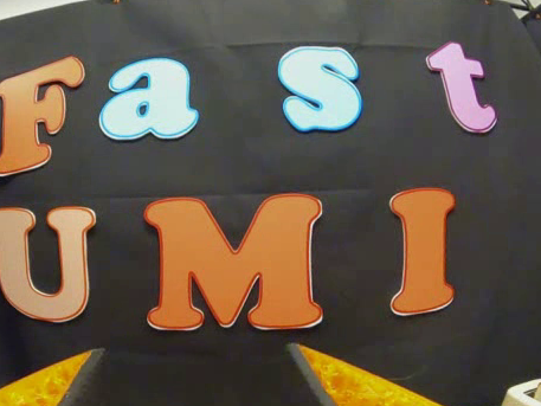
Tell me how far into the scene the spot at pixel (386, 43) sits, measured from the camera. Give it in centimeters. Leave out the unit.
83.8

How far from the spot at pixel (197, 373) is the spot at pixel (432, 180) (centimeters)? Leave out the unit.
67.3

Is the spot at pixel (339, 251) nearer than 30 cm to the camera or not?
no

